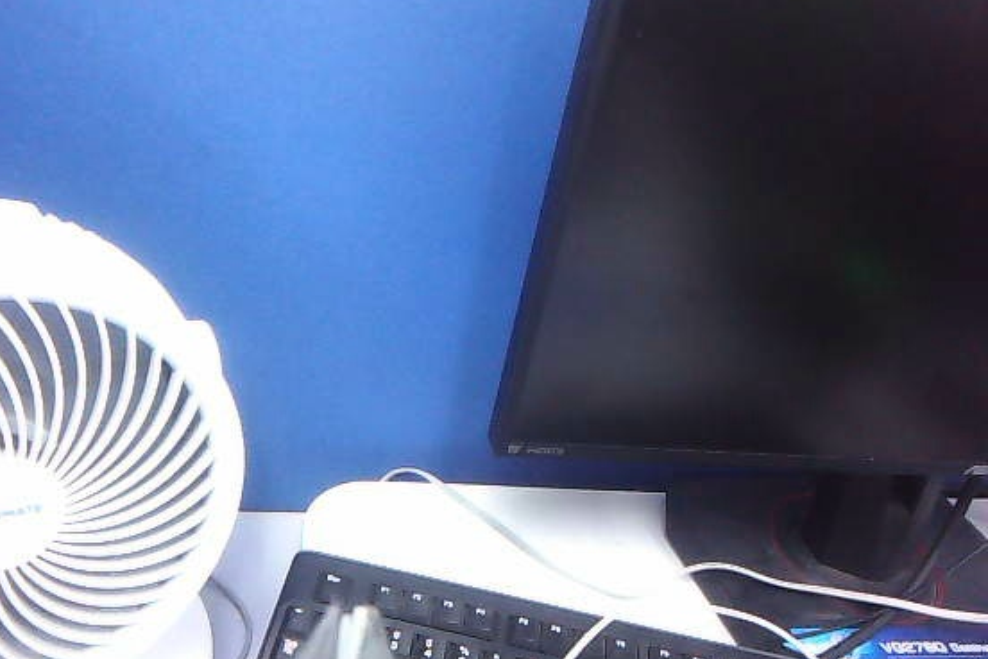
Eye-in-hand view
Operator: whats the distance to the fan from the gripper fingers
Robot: 25.8 centimetres
